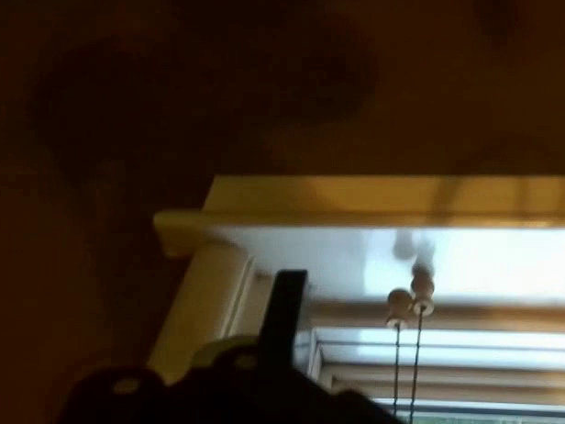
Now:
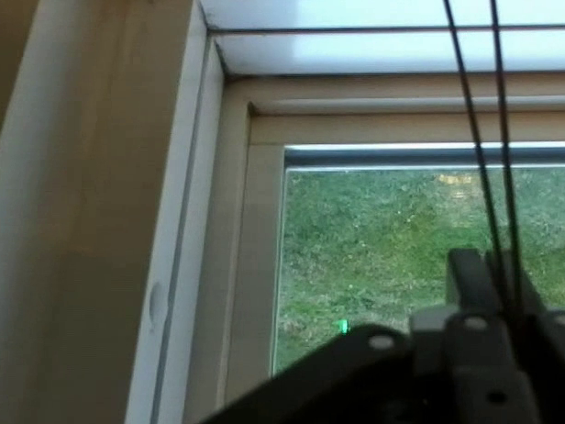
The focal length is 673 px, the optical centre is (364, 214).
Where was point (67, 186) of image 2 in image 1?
hidden
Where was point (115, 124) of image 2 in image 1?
hidden
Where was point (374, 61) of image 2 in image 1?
[393, 358]
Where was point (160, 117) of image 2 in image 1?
hidden
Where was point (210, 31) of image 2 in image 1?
[318, 342]
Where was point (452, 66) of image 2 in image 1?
[433, 362]
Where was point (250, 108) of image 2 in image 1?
[333, 377]
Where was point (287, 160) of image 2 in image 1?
hidden
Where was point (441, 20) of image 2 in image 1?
[424, 341]
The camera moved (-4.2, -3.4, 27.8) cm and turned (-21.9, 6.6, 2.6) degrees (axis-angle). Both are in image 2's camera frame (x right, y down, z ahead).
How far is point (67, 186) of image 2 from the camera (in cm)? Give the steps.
Match in image 1: hidden, so can't triangulate
Depth by eye ≈ 19.2 cm
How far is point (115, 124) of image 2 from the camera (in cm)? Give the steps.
Match in image 1: hidden, so can't triangulate
Depth by eye ≈ 20.8 cm
